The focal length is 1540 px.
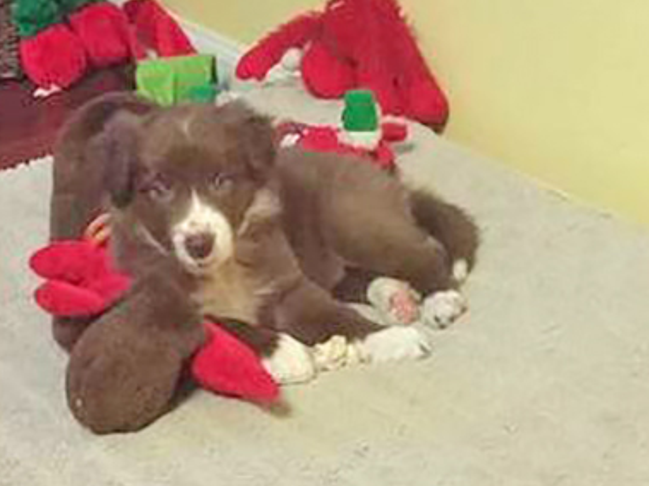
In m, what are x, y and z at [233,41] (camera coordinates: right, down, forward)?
(-0.15, -0.33, 2.53)

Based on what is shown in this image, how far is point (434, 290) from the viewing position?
5.55 ft

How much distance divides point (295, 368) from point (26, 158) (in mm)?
966

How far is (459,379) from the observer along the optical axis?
1.58m

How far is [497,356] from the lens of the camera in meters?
1.61

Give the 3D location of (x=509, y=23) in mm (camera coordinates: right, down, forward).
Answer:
(239, -284, 1984)

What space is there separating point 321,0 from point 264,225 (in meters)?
0.83

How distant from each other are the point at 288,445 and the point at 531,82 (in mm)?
704

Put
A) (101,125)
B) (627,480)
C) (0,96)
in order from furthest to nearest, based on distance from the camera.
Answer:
(0,96) > (101,125) > (627,480)

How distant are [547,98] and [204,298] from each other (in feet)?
2.01

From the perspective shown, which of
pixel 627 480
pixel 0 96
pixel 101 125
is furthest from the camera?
pixel 0 96

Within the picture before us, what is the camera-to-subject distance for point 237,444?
1.49 m

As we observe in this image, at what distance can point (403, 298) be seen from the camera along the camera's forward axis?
168 centimetres

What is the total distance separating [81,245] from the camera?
5.38 feet

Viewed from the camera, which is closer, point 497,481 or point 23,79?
point 497,481

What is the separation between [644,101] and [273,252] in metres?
0.53

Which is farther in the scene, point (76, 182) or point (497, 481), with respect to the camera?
point (76, 182)

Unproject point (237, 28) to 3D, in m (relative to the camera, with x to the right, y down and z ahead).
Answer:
(-0.14, -0.35, 2.51)

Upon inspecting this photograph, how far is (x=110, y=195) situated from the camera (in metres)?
1.56

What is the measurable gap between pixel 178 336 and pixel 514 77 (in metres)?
0.70

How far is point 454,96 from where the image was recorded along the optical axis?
82.9 inches

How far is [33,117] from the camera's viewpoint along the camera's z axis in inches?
99.6
